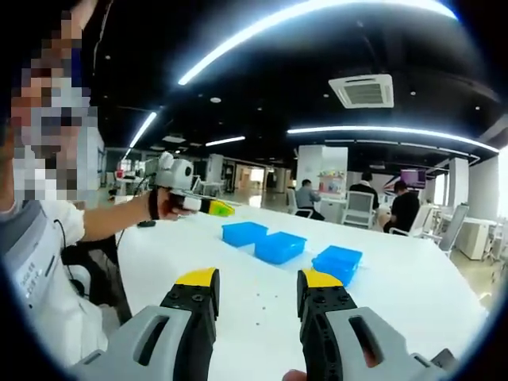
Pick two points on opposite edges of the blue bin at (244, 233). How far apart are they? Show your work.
Real span ≈ 18.6 cm
Edges: (222, 237), (267, 230)
Span in the image = √((267 − 222)² + (237 − 230)²) = 46 px
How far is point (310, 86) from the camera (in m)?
2.302
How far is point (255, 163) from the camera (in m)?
4.820
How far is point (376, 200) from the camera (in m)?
2.130
